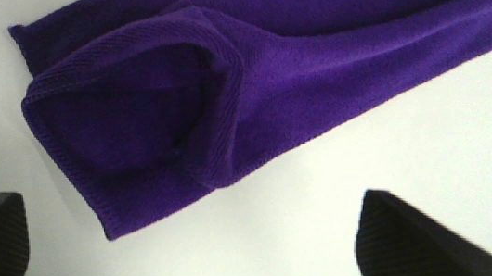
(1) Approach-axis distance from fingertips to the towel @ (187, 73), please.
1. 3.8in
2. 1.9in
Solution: 1. 3.8in
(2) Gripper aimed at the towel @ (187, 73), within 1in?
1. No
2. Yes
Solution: 2. Yes
